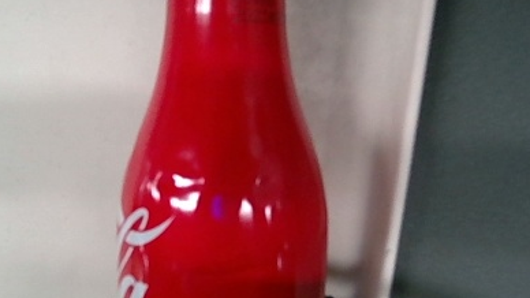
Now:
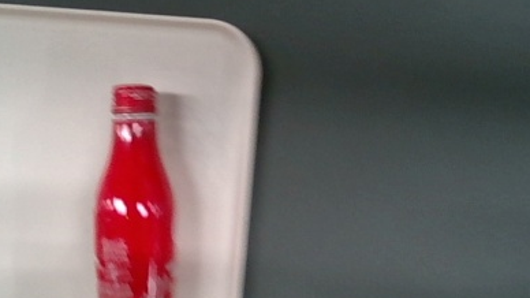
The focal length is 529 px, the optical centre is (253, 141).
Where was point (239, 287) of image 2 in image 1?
out of view
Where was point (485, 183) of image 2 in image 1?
out of view
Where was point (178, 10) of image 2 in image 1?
out of view
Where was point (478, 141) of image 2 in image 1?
out of view
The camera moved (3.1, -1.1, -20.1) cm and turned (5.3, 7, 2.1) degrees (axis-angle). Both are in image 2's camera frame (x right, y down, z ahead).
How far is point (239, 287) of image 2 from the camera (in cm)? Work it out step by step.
In image 1: out of view, so can't triangulate
Depth by eye ≈ 36.8 cm
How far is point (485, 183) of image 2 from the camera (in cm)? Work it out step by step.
In image 1: out of view, so can't triangulate
Depth by eye ≈ 35.9 cm
